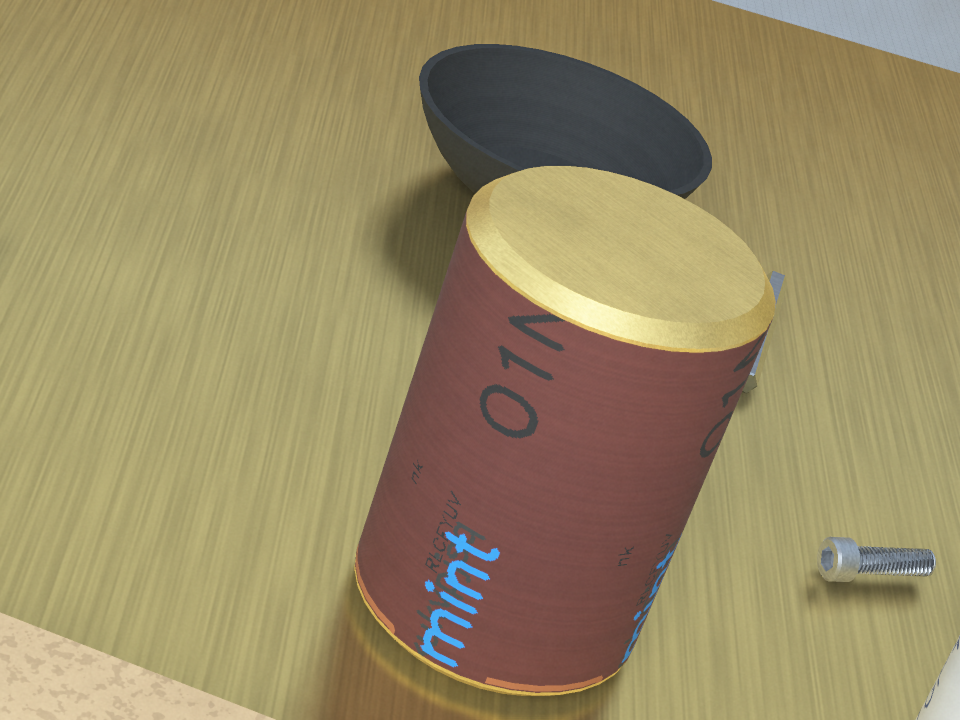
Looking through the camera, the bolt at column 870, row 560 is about 598 millimeters away.
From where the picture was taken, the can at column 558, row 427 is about 474 millimeters away.
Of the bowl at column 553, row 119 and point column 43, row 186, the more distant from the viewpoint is the bowl at column 553, row 119.
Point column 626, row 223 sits 497 millimeters from the camera.
